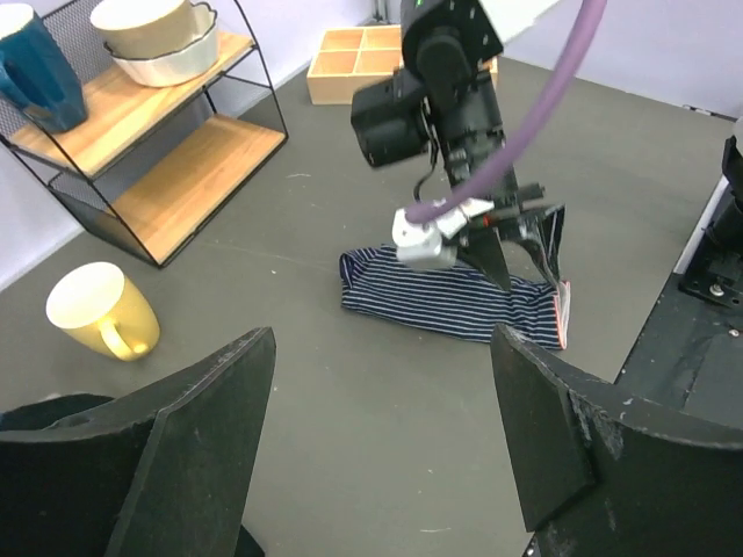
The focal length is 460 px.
(1) Sideways distance, fingertips to the striped cloth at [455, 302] (cm)? Number only. Use signs: + is right.
Solution: +8.6
(2) Sideways distance, fingertips to the yellow mug (cm)? Number only. Positive means right.
Solution: -29.6
(3) Would the striped cloth remain out ahead of the end effector after it moves 50cm forward? True or false?
Solution: false
(4) How much further along its pointing direction must the tool tip go to reach the level of the yellow mug (cm)? Number only.
Solution: 19.5
